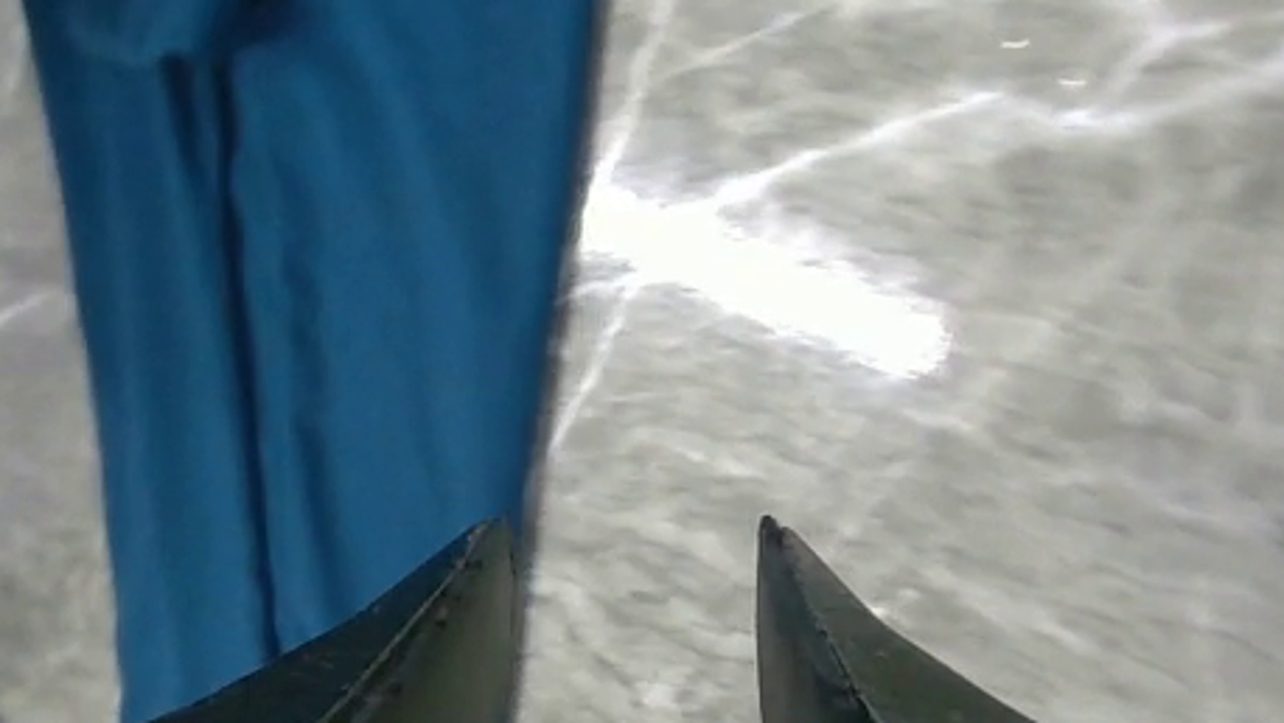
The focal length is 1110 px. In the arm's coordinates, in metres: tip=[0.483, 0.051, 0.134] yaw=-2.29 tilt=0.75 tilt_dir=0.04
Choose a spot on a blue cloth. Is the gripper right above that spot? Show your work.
Blue cloth: pixel (321, 40)
Spot straight below the gripper: (940, 338)
Error right in the picture ≈ -0.180 m
Error up in the picture ≈ 0.060 m
Picture right, in the arm's axes = (cos(yaw), sin(yaw)) = (cos(-2.29), sin(-2.29)) = (-0.659, -0.752)
Picture up, in the arm's axes = (-sin(yaw), cos(yaw)) = (0.752, -0.659)
Move = error right × picture right + error up × picture up = -0.180 × (-0.659, -0.752) + 0.060 × (0.752, -0.659) = (0.164, 0.096) m
Target = tip + move = (0.483, 0.051) + (0.164, 0.096) = (0.647, 0.147) m
Length of the move = √(0.164² + 0.096²) = 0.190 m
Lined up (within 0.02 m)? 0.190 ≥ 0.02, so no
